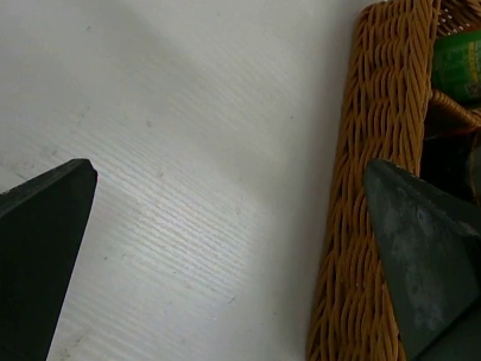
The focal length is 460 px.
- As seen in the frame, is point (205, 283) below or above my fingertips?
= below
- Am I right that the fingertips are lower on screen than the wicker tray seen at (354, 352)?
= no
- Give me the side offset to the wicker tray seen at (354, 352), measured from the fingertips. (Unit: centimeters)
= 6.2 right
